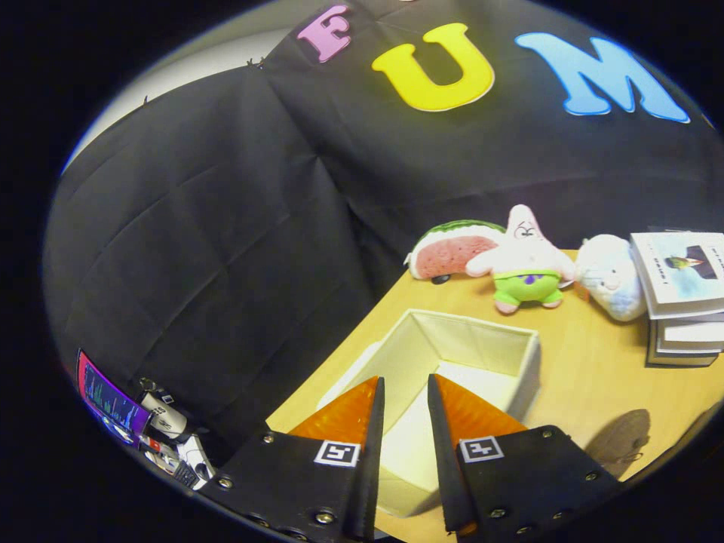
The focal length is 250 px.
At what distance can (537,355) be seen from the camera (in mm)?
189

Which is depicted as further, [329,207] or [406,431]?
[329,207]

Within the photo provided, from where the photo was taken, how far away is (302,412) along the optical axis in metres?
0.47

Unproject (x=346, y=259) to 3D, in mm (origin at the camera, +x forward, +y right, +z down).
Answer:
(1056, -67, -57)

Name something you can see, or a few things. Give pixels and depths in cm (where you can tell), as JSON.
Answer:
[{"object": "light wooden desk", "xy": [596, 377], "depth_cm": 20.1}, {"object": "cream fabric storage box", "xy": [443, 363], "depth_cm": 38.6}, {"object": "white round plush", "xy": [610, 275], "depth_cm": 23.6}, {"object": "watermelon-slice plush", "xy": [453, 253], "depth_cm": 53.8}, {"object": "lit screen", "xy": [108, 399]}]

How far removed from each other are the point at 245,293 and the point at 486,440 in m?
0.89

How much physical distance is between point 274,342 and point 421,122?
0.95 meters

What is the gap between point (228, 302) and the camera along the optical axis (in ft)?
2.55

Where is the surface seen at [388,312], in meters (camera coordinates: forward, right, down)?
(0.653, 0.068, 0.126)

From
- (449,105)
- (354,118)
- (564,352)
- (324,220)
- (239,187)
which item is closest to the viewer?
(564,352)

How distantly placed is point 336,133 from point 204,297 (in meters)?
0.79

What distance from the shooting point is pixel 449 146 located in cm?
53.5

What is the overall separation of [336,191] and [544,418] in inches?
41.65

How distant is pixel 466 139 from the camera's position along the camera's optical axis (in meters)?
0.49

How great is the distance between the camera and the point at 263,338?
33.13 inches

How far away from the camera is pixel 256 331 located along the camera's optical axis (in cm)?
82.7

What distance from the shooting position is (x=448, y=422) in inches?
3.16

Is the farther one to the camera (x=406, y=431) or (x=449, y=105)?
(x=449, y=105)
